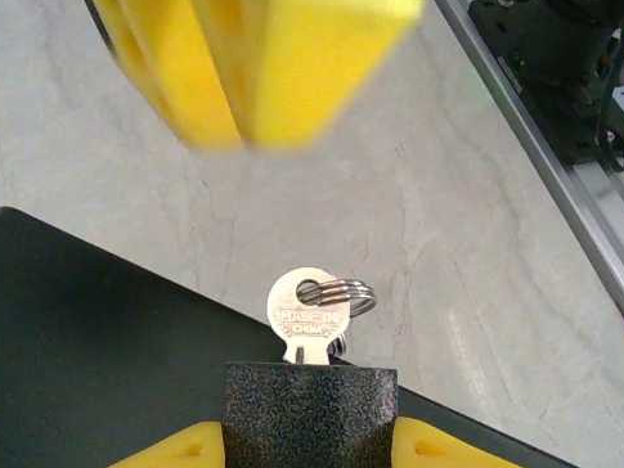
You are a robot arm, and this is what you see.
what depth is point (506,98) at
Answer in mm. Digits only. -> 426
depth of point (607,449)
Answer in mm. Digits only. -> 275
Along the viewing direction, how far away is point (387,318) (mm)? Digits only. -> 313
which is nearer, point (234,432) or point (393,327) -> point (234,432)
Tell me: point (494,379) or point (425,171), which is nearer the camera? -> point (494,379)
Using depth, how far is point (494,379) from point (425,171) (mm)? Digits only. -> 160
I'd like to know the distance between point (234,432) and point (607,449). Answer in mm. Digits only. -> 275
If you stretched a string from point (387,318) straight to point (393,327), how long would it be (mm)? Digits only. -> 7
